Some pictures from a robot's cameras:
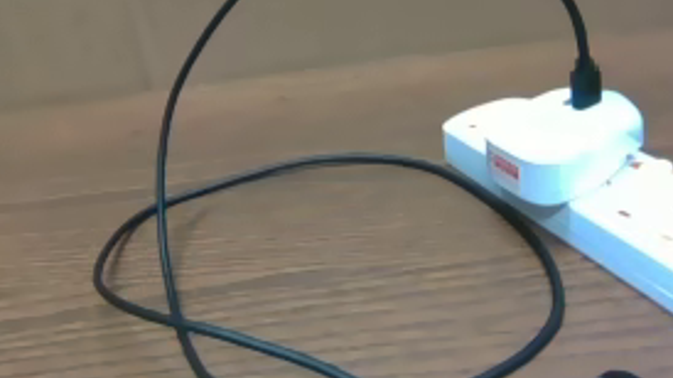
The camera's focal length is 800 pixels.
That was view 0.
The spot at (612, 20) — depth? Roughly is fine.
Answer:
621 mm
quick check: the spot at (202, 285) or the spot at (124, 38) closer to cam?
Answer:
The spot at (202, 285)
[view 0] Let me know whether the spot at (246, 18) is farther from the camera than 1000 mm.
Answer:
No
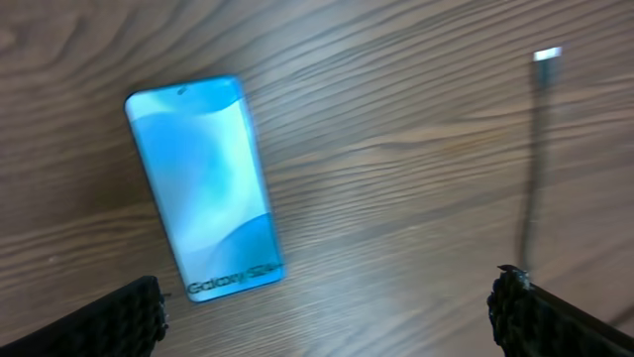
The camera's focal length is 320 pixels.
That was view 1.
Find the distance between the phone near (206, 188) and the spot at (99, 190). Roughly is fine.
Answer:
72 mm
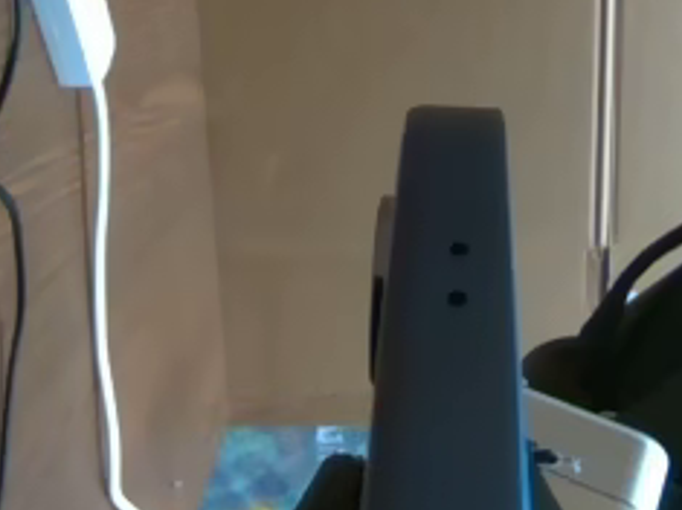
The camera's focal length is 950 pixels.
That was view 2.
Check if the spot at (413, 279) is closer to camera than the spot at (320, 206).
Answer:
Yes
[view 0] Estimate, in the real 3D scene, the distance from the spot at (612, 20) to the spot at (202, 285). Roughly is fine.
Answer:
383 mm
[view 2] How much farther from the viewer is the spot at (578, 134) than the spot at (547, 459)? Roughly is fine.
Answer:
862 mm
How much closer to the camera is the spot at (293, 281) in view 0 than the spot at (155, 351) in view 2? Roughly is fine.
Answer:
421 mm
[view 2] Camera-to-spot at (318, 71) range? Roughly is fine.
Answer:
1028 mm
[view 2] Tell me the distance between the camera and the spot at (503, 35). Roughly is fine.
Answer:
1002 mm
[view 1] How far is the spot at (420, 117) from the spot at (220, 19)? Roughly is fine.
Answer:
164 mm
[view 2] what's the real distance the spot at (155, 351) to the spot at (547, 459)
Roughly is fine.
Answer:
694 mm
